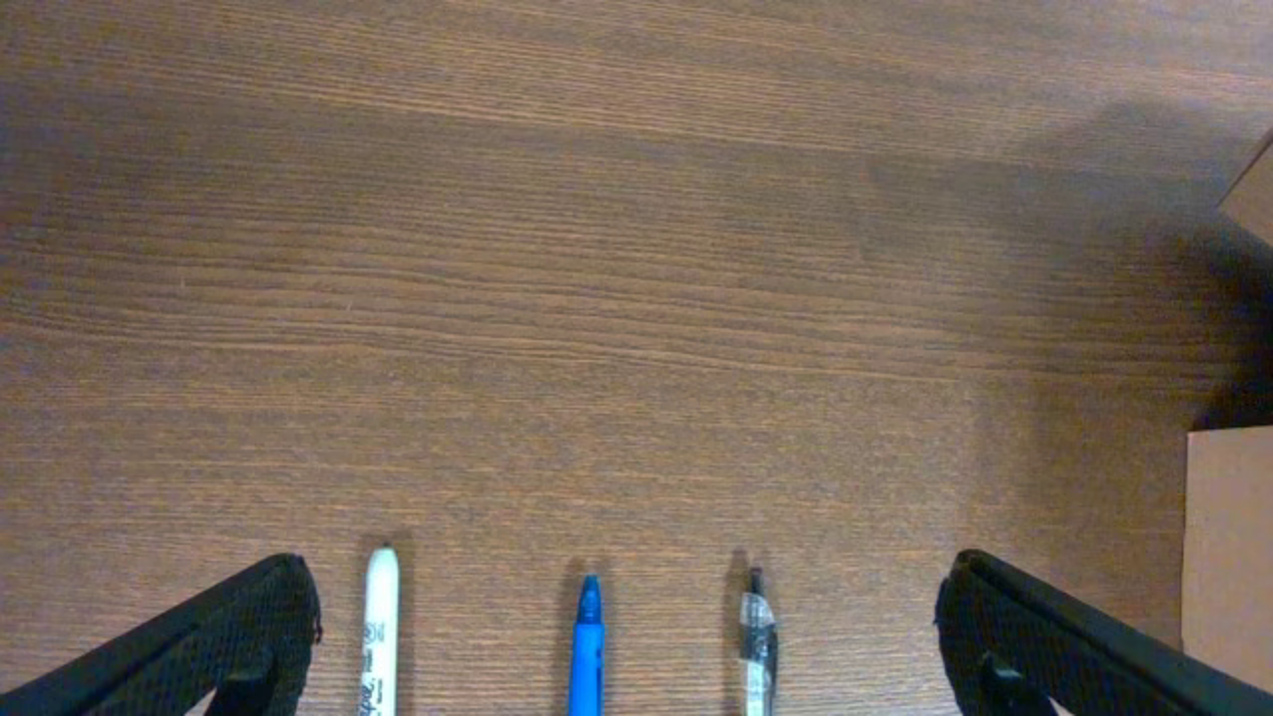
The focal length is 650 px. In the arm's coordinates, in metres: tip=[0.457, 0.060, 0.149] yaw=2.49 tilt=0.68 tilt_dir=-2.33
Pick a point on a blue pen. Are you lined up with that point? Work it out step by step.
Blue pen: at (589, 629)
Spot straight below the gripper: (598, 536)
Error right in the picture ≈ -0.003 m
Error up in the picture ≈ -0.032 m
Picture right, in the arm's axes = (cos(yaw), sin(yaw)) = (cos(2.49), sin(2.49)) = (-0.795, 0.606)
Picture up, in the arm's axes = (-sin(yaw), cos(yaw)) = (-0.606, -0.795)
Move = error right × picture right + error up × picture up = -0.003 × (-0.795, 0.606) + (-0.032) × (-0.606, -0.795) = (0.022, 0.024) m
Goal = tip + move = (0.457, 0.060) + (0.022, 0.024) = (0.479, 0.084) m
Distance to move = √(0.022² + 0.024²) = 0.033 m
Lined up (within 0.02 m)? 0.033 ≥ 0.02, so no
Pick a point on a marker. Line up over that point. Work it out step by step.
Marker: at (378, 625)
Spot straight below the gripper: (598, 536)
Error right in the picture ≈ -0.078 m
Error up in the picture ≈ -0.032 m
Picture right, in the arm's axes = (cos(yaw), sin(yaw)) = (cos(2.49), sin(2.49)) = (-0.795, 0.606)
Picture up, in the arm's axes = (-sin(yaw), cos(yaw)) = (-0.606, -0.795)
Move = error right × picture right + error up × picture up = -0.078 × (-0.795, 0.606) + (-0.032) × (-0.606, -0.795) = (0.081, -0.022) m
Goal = tip + move = (0.457, 0.060) + (0.081, -0.022) = (0.538, 0.038) m
Distance to move = √(0.081² + (-0.022)²) = 0.084 m
Already lined up (within 0.02 m)? 0.084 ≥ 0.02, so no
